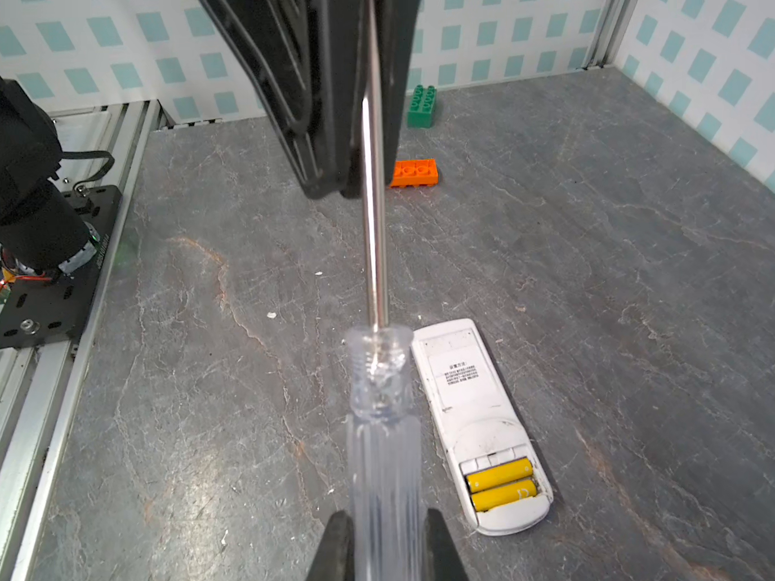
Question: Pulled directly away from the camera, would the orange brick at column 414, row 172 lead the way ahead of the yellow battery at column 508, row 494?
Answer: yes

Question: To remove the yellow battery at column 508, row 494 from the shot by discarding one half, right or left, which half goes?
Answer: right

